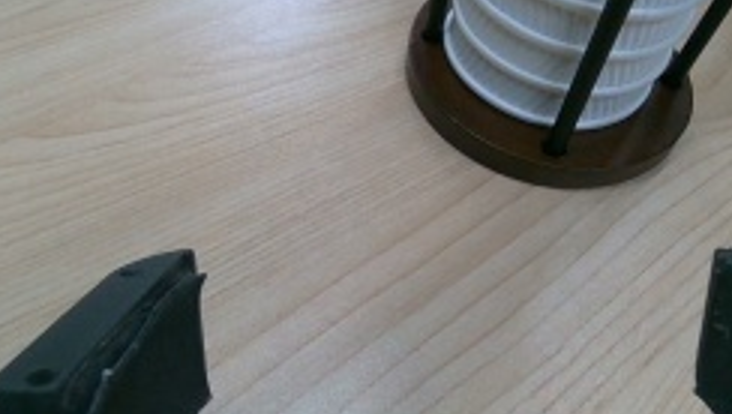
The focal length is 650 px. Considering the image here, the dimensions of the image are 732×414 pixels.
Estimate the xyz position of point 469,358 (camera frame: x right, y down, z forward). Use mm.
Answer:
(29, 42, 177)

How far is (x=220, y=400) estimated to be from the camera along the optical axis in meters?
0.163

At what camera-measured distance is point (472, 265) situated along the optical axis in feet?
0.644

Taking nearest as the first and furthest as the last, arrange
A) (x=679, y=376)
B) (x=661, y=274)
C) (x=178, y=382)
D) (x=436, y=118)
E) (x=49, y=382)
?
(x=49, y=382)
(x=178, y=382)
(x=679, y=376)
(x=661, y=274)
(x=436, y=118)

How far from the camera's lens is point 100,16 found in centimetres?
24.6

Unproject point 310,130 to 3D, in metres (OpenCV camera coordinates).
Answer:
(-0.018, -0.026, 0.222)

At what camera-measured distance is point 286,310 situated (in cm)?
18.0

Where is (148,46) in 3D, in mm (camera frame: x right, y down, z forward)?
(-78, -57, 238)

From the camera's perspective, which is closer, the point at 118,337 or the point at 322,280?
the point at 118,337

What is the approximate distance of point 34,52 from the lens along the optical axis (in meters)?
0.231

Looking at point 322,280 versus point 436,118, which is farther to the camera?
point 436,118

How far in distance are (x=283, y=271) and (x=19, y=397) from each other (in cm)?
12.5

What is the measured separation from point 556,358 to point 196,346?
4.64 inches

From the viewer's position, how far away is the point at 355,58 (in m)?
0.247

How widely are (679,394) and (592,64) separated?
3.78 inches

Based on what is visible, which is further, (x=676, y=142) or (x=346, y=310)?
(x=676, y=142)

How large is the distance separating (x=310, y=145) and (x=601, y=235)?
10.0cm

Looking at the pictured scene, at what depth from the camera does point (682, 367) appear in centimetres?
18.2

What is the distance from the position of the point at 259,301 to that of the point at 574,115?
0.359 feet

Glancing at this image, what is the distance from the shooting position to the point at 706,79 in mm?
263

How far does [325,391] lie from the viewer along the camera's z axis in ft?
0.549

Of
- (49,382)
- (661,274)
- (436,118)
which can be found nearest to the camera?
(49,382)

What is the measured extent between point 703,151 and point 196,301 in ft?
0.683
